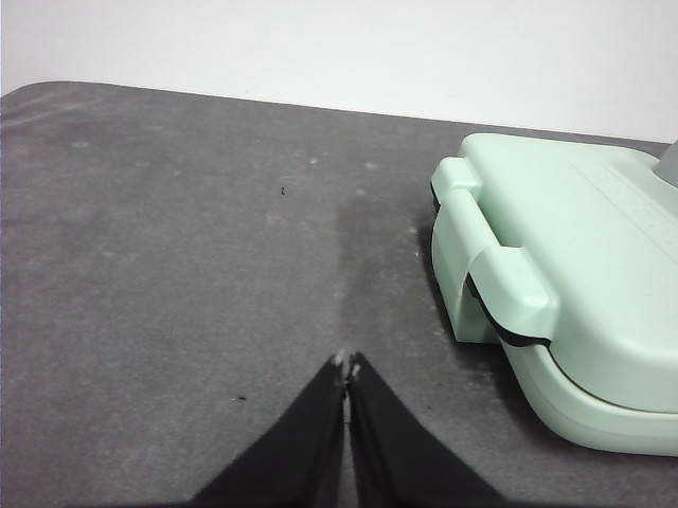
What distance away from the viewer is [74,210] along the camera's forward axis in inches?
15.00

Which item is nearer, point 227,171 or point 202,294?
point 202,294

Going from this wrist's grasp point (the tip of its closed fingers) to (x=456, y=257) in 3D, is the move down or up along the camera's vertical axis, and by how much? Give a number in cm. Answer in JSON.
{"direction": "up", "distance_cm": 2.8}

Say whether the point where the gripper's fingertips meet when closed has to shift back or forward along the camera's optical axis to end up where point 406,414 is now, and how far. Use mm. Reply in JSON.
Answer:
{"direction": "back", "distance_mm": 34}

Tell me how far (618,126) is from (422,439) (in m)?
0.792

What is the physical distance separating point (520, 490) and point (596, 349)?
80 mm

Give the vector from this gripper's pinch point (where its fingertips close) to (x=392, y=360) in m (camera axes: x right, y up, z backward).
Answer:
(0.026, -0.033, -0.162)

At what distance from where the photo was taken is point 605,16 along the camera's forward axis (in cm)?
64.3

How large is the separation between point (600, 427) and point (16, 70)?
0.758 m

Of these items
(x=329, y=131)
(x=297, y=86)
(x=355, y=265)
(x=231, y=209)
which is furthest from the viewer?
(x=297, y=86)

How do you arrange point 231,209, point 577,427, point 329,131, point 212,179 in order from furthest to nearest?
point 329,131 > point 212,179 > point 231,209 > point 577,427

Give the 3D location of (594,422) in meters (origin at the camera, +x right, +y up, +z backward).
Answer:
(0.108, -0.073, -0.210)

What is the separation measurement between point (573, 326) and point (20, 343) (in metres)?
0.282

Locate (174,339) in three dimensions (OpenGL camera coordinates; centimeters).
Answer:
(-10.0, -4.9, -27.9)

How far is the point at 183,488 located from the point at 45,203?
0.283m

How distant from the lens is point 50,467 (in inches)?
8.23

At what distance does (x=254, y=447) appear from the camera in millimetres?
79

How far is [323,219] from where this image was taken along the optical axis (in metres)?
0.416

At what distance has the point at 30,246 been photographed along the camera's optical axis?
13.25 inches

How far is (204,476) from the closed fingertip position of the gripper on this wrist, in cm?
13.1

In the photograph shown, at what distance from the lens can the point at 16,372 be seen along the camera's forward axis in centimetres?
24.8

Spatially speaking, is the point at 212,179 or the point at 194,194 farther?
the point at 212,179

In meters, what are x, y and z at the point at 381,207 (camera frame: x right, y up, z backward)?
(0.033, 0.043, -0.446)

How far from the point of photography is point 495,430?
25.2cm

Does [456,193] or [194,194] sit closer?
[456,193]

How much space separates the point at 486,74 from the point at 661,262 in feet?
1.661

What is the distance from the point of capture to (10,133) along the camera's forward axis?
0.486 m
